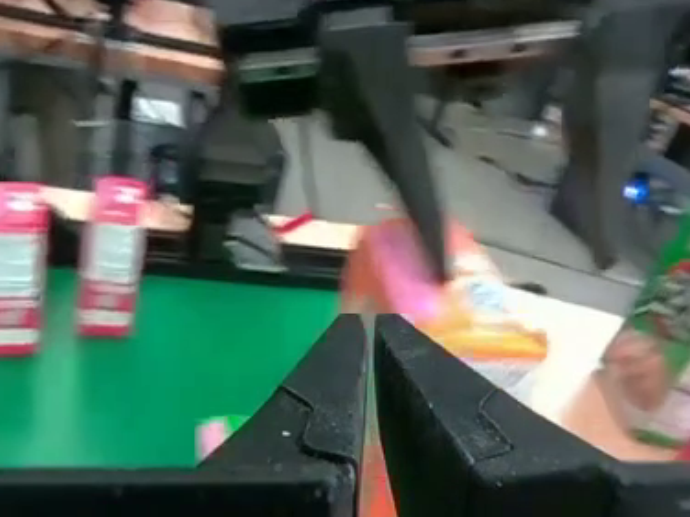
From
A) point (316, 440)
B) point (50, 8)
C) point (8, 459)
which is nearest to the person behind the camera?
point (316, 440)

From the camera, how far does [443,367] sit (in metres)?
0.082

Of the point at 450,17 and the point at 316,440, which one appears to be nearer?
the point at 316,440

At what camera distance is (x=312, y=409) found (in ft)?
0.228

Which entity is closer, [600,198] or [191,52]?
[600,198]

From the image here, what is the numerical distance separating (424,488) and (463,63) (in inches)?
6.64

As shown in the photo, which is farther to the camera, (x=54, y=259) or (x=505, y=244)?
(x=505, y=244)

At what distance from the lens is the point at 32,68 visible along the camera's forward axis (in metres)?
1.572

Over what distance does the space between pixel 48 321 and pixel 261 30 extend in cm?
42.8

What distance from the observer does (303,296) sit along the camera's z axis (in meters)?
0.664

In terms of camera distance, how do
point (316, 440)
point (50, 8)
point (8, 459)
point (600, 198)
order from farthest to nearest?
point (50, 8), point (8, 459), point (600, 198), point (316, 440)

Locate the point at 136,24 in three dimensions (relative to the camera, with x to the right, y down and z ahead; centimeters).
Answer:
(-56.5, -63.4, 157.3)

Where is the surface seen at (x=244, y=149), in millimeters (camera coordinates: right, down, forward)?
(-99, -107, 580)

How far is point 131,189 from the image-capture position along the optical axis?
0.501 meters

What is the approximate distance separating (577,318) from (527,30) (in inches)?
12.12

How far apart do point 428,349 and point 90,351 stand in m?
0.475

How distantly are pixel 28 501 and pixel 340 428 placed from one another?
3.7 centimetres

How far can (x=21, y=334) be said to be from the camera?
0.459 m

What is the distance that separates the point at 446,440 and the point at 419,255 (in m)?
0.125

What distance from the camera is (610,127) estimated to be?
0.176 meters

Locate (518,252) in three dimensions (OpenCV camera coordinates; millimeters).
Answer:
(916, -36, 3196)

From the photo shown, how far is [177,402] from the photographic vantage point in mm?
477

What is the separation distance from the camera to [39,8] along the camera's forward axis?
1.473m
